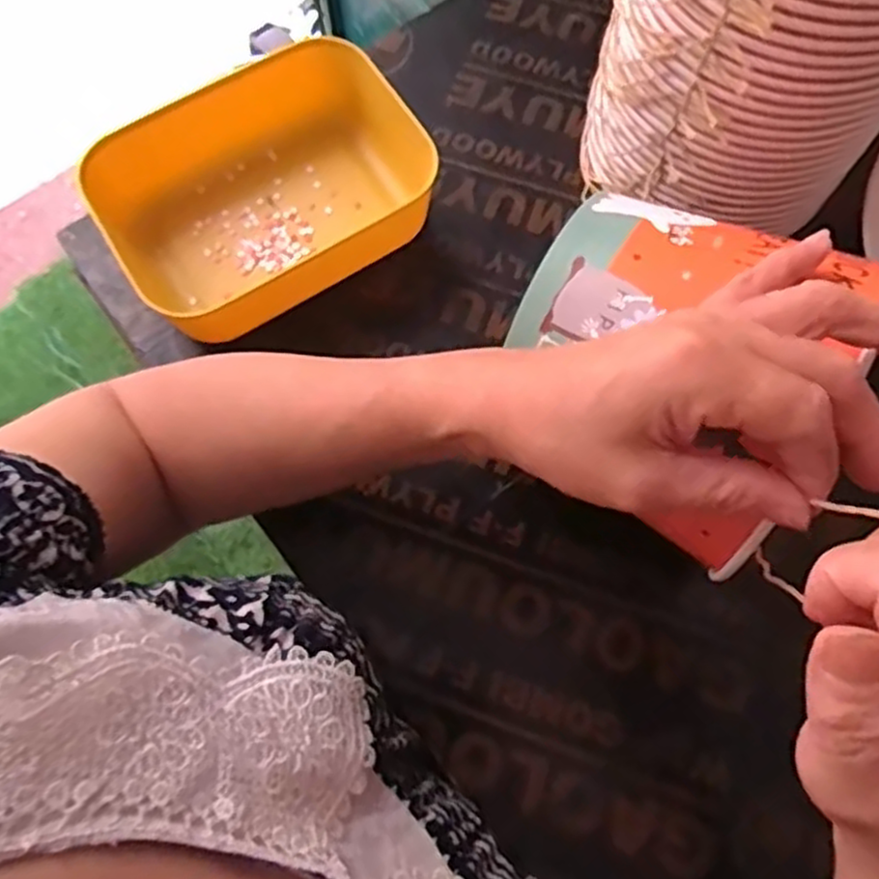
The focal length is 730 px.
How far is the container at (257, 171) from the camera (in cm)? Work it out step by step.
Opposite edges: (119, 264), (408, 106)
True size ≈ 20.6 cm
Size in pixels = √((408 - 119)² + (264 - 106)²) = 329 px
Depth = focal length × true size / size in pixels = 730 × 20.6 / 329 = 45.7 cm
